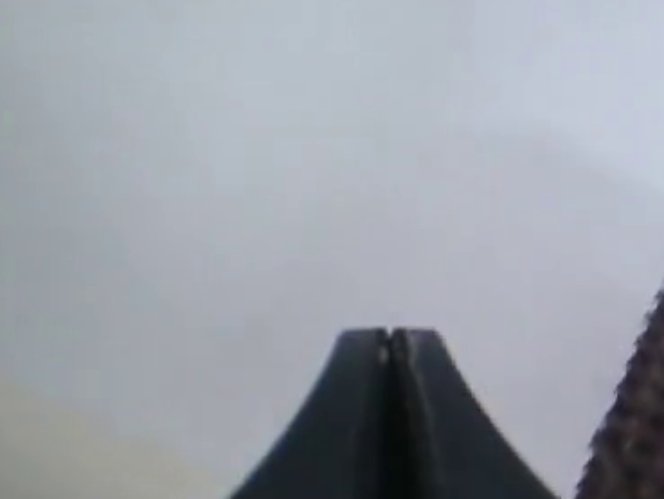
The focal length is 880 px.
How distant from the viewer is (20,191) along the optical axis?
679 millimetres

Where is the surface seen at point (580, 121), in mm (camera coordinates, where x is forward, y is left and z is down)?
(645, -185, -95)

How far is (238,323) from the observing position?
2.284 ft

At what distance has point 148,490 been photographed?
2.193ft

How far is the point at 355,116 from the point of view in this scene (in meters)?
0.653

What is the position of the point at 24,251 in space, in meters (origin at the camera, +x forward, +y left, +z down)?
(0.689, 0.230, 0.000)

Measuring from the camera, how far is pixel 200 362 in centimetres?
70.5

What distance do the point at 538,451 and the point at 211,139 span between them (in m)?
0.356

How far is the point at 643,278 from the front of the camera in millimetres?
678

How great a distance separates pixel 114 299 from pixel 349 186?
199 millimetres

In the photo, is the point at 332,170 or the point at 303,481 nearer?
the point at 303,481

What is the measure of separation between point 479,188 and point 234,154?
18.6 cm

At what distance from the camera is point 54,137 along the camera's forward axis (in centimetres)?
66.8

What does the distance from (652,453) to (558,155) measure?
0.273 meters

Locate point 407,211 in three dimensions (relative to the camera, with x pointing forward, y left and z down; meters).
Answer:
(0.670, -0.057, -0.028)

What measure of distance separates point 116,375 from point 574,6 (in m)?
0.444

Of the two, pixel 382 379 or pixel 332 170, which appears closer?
pixel 382 379

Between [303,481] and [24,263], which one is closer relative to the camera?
[303,481]

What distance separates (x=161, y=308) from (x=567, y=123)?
1.111ft

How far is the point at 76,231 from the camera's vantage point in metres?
0.684

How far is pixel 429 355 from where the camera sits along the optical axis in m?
0.108
